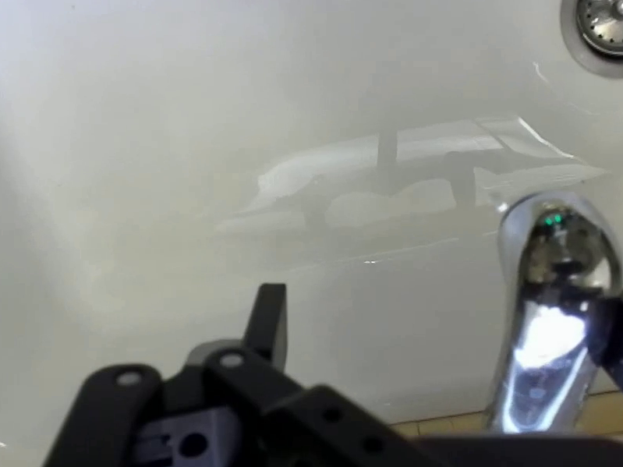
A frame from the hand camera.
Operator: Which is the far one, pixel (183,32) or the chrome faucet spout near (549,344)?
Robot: pixel (183,32)
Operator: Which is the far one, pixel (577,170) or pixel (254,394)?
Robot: pixel (577,170)
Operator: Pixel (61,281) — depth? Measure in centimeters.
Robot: 55cm
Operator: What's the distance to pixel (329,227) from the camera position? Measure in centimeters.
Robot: 54cm
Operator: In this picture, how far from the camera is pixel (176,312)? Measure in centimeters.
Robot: 57cm
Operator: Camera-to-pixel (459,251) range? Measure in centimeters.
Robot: 54cm
